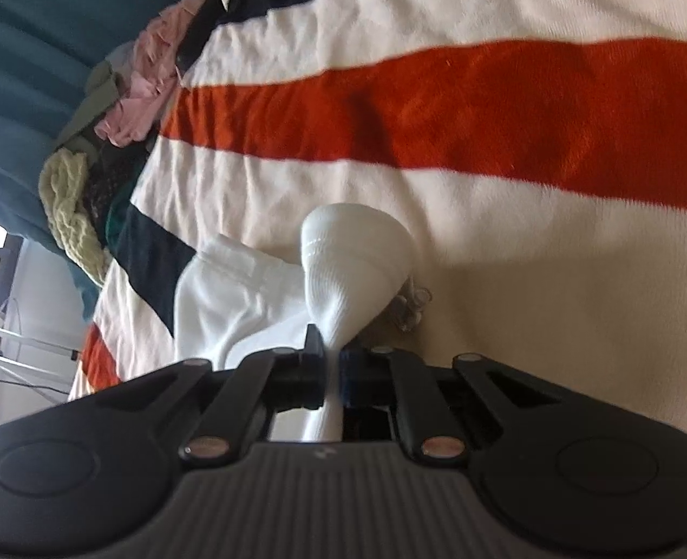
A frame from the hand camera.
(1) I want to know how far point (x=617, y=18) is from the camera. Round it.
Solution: Roughly 14 centimetres
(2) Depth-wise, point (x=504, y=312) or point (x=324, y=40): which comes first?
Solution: Point (x=504, y=312)
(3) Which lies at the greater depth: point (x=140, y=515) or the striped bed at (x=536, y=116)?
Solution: The striped bed at (x=536, y=116)
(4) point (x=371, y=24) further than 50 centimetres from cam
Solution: No
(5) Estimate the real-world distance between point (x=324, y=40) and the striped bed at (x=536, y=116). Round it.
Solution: Roughly 24 centimetres
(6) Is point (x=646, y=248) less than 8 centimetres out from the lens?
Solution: No
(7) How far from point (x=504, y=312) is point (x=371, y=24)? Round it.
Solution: Roughly 26 centimetres
